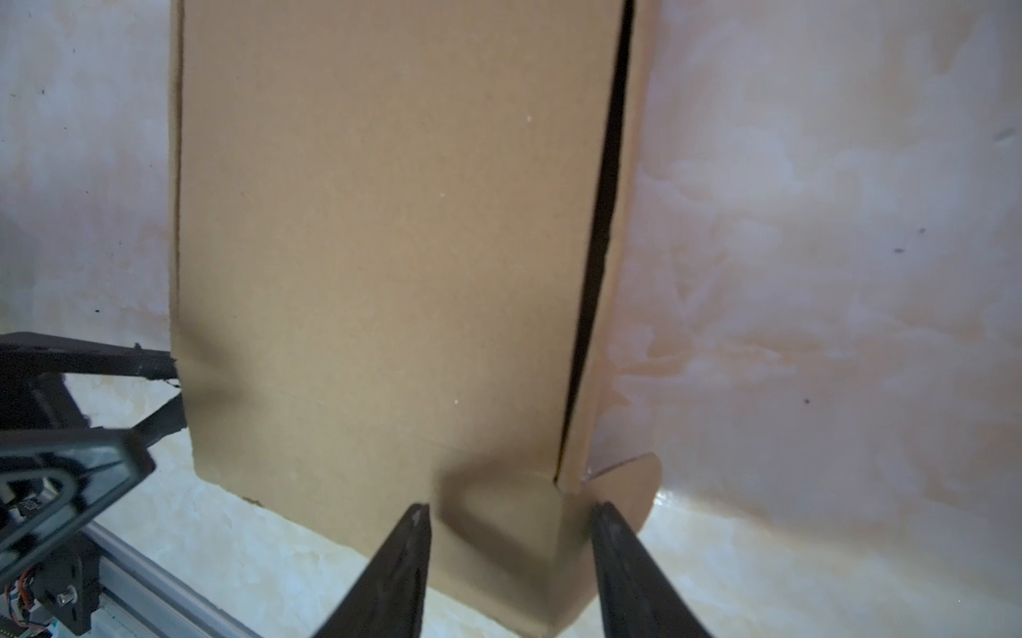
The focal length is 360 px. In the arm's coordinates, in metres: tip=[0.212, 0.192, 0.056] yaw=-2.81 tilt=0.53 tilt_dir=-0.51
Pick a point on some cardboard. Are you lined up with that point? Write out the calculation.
Cardboard: at (410, 156)
Going straight down, the gripper lands at: (504, 524)
Offset right in the picture ≈ -0.024 m
Offset up in the picture ≈ 0.091 m
Picture right, in the arm's axes = (cos(yaw), sin(yaw)) = (cos(-2.81), sin(-2.81)) = (-0.946, -0.326)
Picture up, in the arm's axes = (-sin(yaw), cos(yaw)) = (0.326, -0.946)
Move = offset right · picture right + offset up · picture up = -0.024 · (-0.946, -0.326) + 0.091 · (0.326, -0.946) = (0.052, -0.078) m
Target = tip + move = (0.212, 0.192) + (0.052, -0.078) = (0.264, 0.114) m
Length of the move = √(0.052² + (-0.078)²) = 0.094 m
Lined up (within 0.02 m)? 0.094 ≥ 0.02, so no
